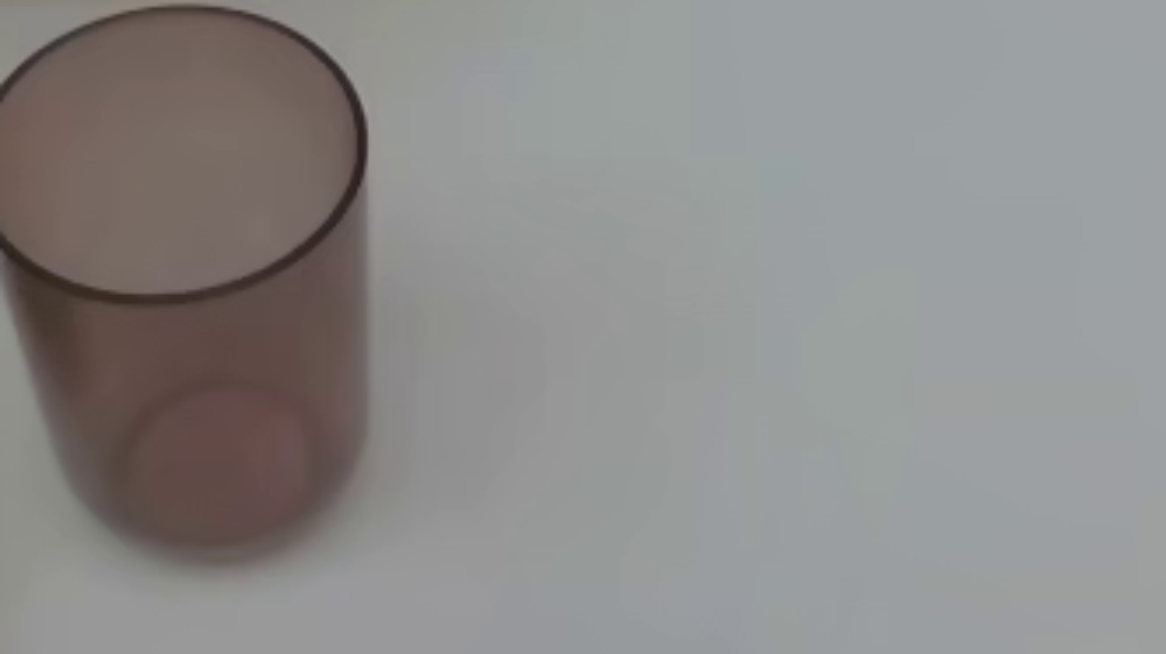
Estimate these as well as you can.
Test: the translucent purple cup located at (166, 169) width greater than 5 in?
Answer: No
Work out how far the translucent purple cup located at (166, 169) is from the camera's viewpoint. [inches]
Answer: 16.1 in
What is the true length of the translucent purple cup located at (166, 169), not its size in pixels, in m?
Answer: 0.106 m
